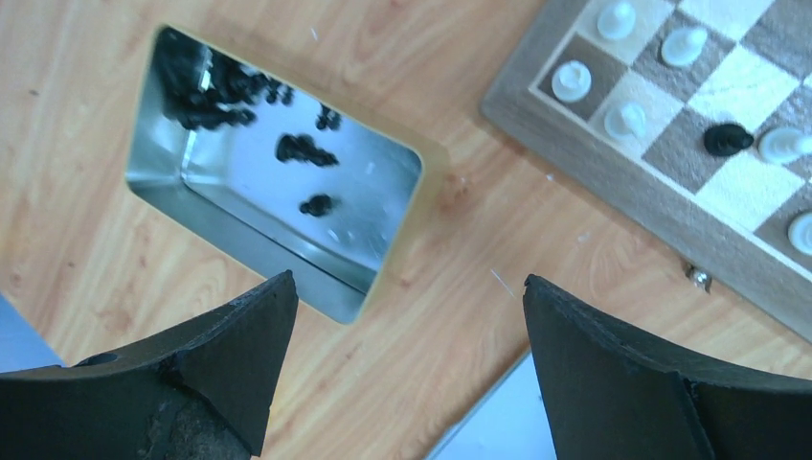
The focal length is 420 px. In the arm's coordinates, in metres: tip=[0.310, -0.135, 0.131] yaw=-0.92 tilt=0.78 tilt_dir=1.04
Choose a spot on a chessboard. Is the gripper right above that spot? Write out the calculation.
Chessboard: pixel (717, 203)
Going straight down, the gripper lands at: (475, 230)
Gap right in the image ≈ 0.120 m
Gap up in the image ≈ 0.026 m
Image right, in the arm's axes = (cos(yaw), sin(yaw)) = (cos(-0.92), sin(-0.92)) = (0.606, -0.796)
Image up, in the arm's axes = (-sin(yaw), cos(yaw)) = (0.796, 0.606)
Move = gap right × image right + gap up × image up = 0.120 × (0.606, -0.796) + 0.026 × (0.796, 0.606) = (0.093, -0.080) m
Goal = tip + move = (0.310, -0.135) + (0.093, -0.080) = (0.403, -0.215) m
Length of the move = √(0.093² + (-0.080)²) = 0.123 m
Lined up (within 0.02 m)? 0.123 ≥ 0.02, so no
